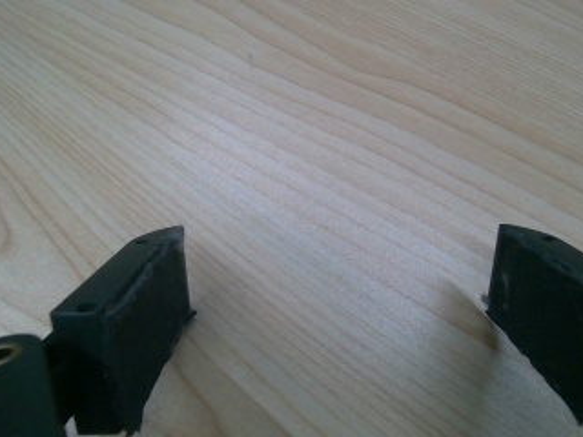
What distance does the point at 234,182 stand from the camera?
128 mm

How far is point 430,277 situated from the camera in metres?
0.113

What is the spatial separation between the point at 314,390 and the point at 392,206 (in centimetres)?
6.0

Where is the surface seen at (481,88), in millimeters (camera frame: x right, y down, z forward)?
(75, -52, 153)

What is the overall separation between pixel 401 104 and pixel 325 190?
0.050m

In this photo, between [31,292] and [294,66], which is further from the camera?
[294,66]

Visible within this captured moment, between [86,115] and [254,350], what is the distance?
101 mm

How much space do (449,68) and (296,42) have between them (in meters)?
0.063

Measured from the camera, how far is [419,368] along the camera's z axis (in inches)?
3.96

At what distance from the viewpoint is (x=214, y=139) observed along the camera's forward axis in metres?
0.136

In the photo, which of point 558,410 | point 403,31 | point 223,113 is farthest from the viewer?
point 403,31

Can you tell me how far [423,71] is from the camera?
15.6 centimetres

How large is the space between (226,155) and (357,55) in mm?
72

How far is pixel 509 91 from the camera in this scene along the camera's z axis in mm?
152

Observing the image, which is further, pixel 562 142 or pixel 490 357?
pixel 562 142

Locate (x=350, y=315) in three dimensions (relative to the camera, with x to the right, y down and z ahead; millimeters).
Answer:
(16, 26, 107)

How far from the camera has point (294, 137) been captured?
0.138 metres

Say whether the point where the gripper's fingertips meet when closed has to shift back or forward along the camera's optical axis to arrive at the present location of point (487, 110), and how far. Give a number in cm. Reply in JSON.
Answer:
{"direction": "forward", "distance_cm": 3.5}

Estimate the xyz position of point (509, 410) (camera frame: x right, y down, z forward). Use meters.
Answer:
(0.054, 0.048, 0.096)

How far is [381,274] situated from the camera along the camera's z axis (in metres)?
0.113

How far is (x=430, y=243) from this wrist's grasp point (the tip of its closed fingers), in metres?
0.030

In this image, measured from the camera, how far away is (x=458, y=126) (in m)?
0.143

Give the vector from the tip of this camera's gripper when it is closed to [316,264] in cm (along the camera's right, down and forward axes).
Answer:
(-0.6, 0.7, 0.2)

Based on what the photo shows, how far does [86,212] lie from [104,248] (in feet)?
0.048

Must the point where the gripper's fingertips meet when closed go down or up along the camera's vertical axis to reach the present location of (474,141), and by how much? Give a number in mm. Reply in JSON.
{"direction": "up", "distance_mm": 34}

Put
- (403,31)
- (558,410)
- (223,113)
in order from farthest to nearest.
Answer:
1. (403,31)
2. (223,113)
3. (558,410)
